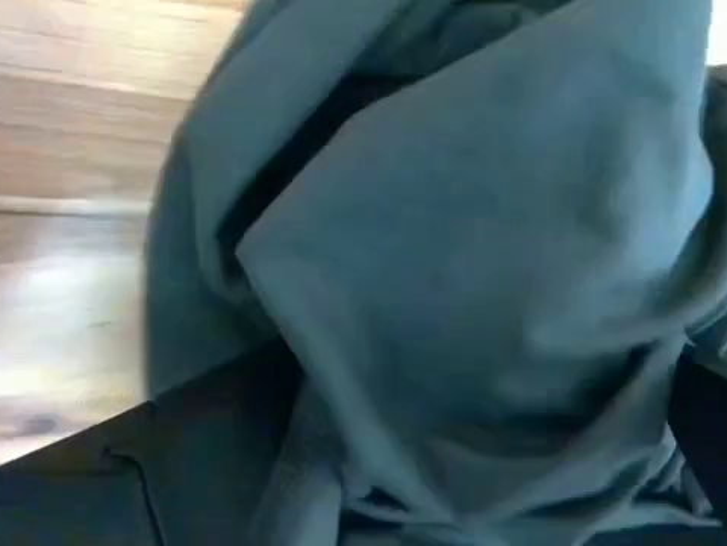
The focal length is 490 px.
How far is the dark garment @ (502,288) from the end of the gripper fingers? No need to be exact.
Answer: 3 cm
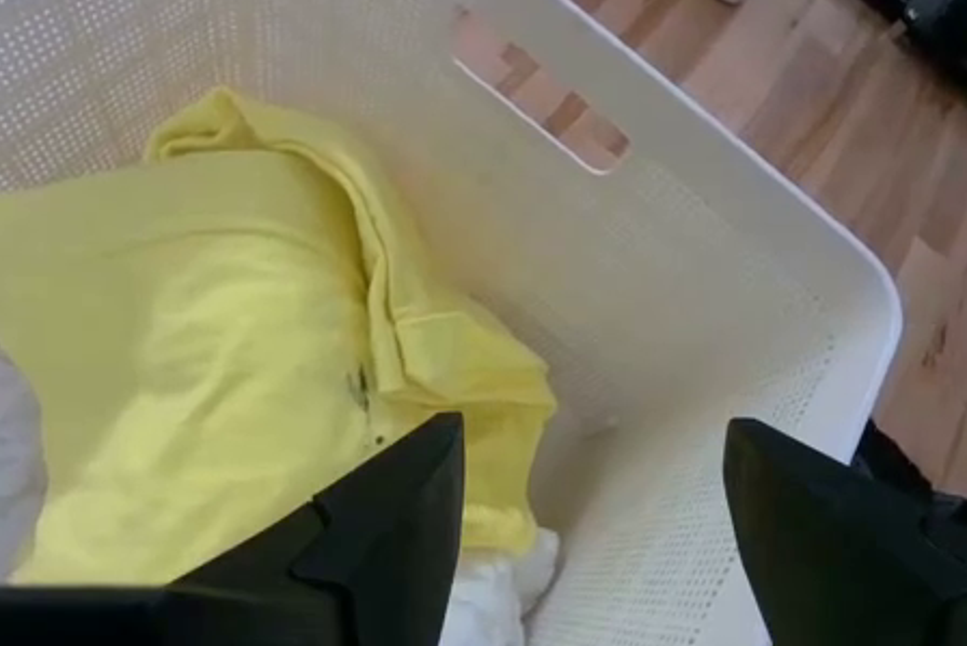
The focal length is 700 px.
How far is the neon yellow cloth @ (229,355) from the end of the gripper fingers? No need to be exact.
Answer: 16 cm
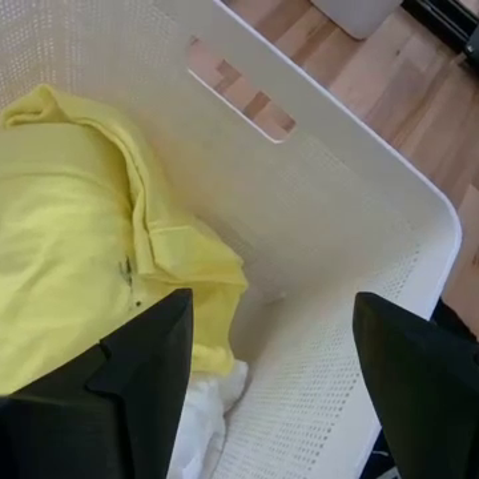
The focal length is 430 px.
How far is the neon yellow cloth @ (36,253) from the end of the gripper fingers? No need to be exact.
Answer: 16 cm
